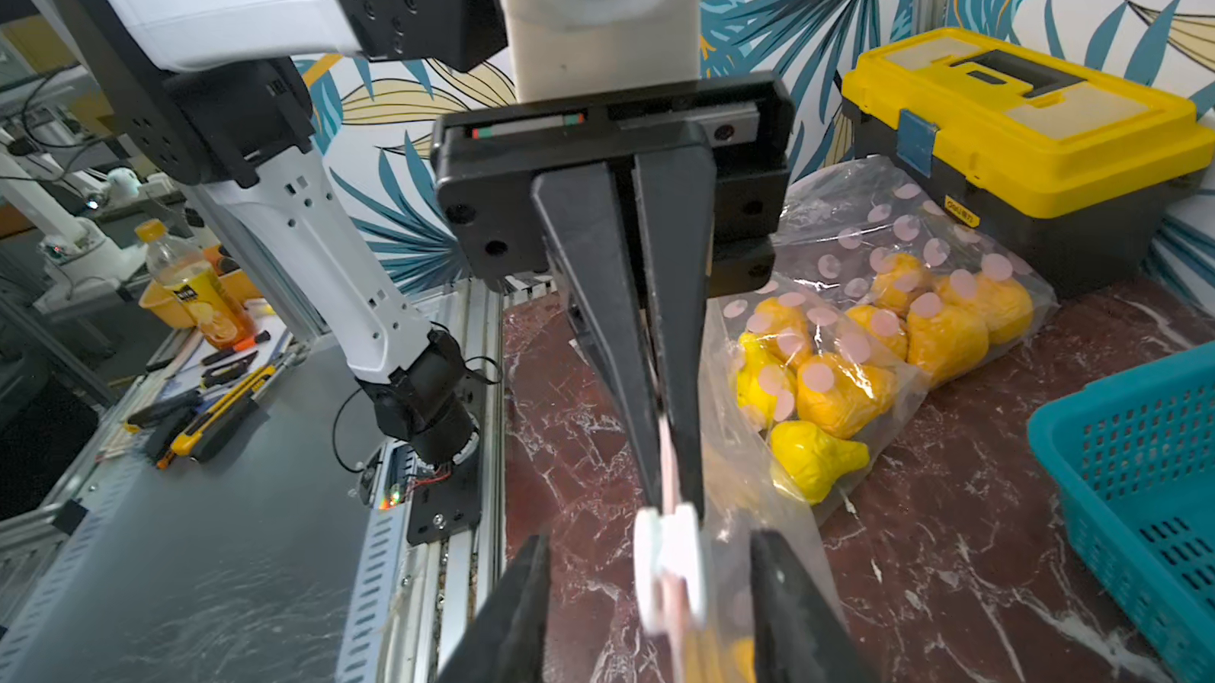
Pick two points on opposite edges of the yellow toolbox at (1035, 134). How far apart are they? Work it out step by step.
Real span ≈ 34.3 cm
Opposite edges: (904, 40), (1158, 223)
Span in pixels = √((1158 - 904)² + (223 - 40)²) = 313 px
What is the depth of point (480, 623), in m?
0.072
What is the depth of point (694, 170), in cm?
12.8
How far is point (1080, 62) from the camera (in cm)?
57.6
